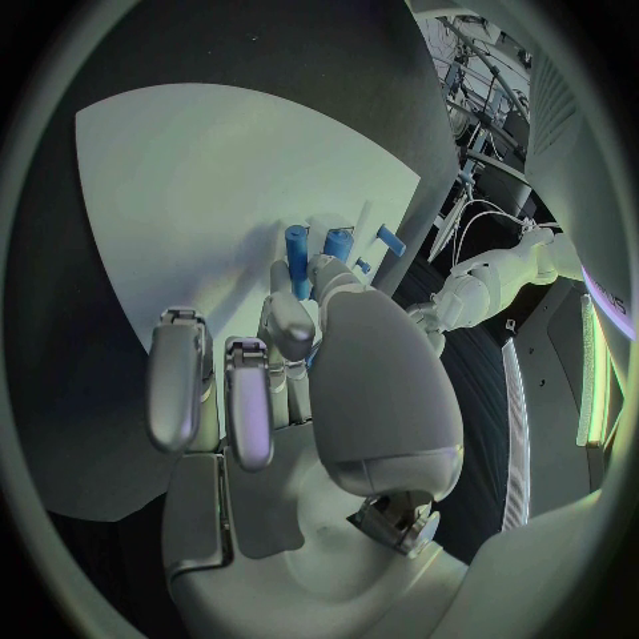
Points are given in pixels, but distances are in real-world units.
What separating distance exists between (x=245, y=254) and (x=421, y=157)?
0.296 metres

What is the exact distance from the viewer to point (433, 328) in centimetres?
35.3

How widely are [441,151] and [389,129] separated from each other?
24.4cm

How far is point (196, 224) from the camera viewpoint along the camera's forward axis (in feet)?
0.261

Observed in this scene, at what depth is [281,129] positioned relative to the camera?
81 millimetres

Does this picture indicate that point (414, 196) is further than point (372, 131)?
Yes

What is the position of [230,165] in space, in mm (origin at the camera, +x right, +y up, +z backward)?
(-44, 64, -75)

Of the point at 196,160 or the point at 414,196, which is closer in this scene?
the point at 196,160

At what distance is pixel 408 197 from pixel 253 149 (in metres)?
0.278

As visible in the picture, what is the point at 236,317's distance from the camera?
0.145m

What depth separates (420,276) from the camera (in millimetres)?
1907

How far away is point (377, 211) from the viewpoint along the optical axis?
208 mm

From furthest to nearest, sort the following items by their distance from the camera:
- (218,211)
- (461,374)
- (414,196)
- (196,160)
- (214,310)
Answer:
(461,374) > (414,196) > (214,310) > (218,211) > (196,160)

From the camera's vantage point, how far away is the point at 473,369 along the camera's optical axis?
1360 mm

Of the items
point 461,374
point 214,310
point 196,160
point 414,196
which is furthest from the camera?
point 461,374

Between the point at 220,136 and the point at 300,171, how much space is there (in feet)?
0.188

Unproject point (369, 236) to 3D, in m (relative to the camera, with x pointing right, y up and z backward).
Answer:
(0.075, 0.091, -0.230)

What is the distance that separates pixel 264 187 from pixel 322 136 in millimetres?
52

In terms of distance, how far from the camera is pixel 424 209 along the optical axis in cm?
38.9

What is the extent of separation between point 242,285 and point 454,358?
6.151 feet

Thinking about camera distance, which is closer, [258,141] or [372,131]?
[258,141]

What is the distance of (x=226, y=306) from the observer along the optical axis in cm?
13.0

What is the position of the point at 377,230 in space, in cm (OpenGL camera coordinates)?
(9.1, 10.2, -23.9)
